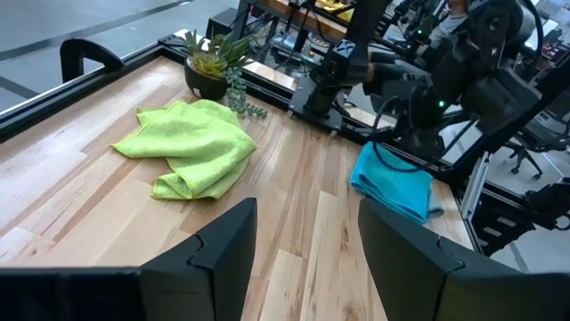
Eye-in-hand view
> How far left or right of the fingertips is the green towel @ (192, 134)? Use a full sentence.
The off-center distance of the green towel @ (192, 134) from the gripper centerline is 156 millimetres left.
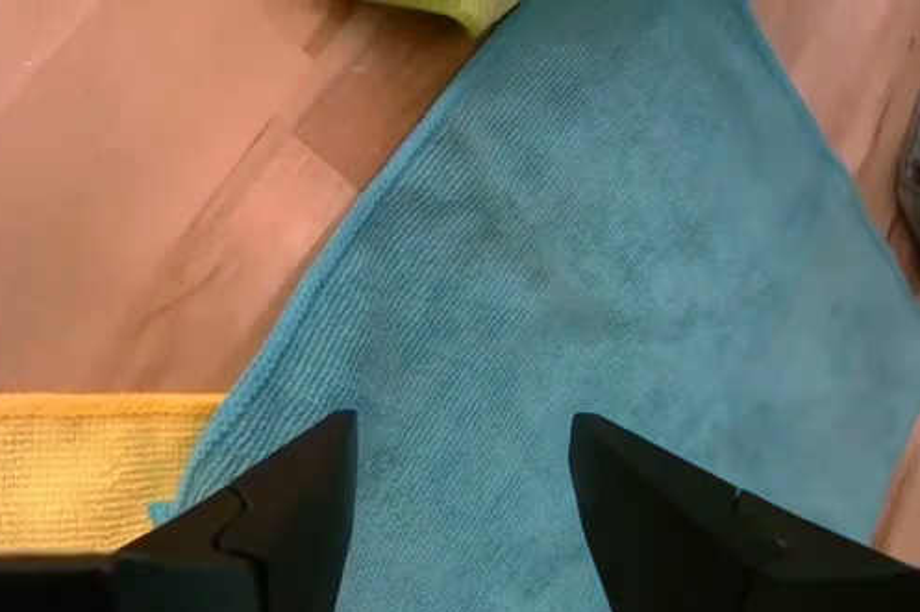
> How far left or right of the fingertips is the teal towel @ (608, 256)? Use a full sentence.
The off-center distance of the teal towel @ (608, 256) from the gripper centerline is 58 millimetres right.
